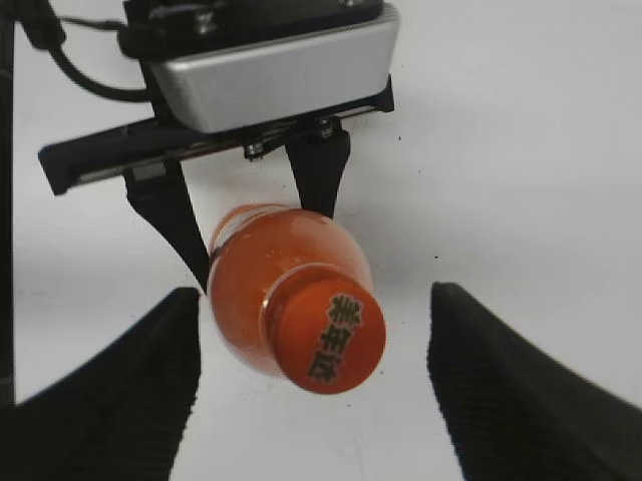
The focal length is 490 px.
Judging by the image, how wide do you think the orange cap is?
Answer:
2.9 cm
Give me the range from the camera to the orange cap.
Answer:
12.2 cm
